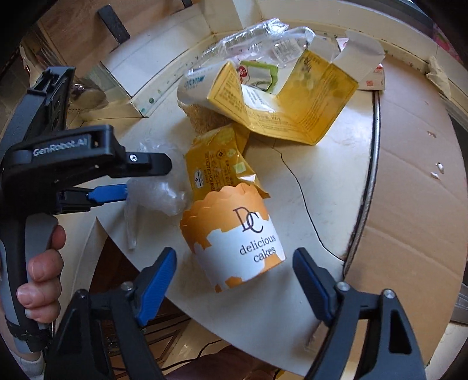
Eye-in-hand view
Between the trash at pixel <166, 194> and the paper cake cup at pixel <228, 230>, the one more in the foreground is the paper cake cup.
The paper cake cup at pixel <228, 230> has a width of 2.0 inches.
